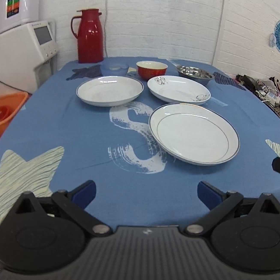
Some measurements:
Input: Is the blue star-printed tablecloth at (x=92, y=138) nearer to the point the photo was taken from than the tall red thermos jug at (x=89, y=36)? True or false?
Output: true
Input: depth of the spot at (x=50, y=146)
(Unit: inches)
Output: 10.7 inches
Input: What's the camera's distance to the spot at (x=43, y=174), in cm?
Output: 22.3 centimeters
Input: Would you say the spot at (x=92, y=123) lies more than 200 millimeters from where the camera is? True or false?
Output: true
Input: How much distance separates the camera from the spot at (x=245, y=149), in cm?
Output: 29.3 centimeters
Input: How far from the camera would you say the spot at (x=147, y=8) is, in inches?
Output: 25.9 inches
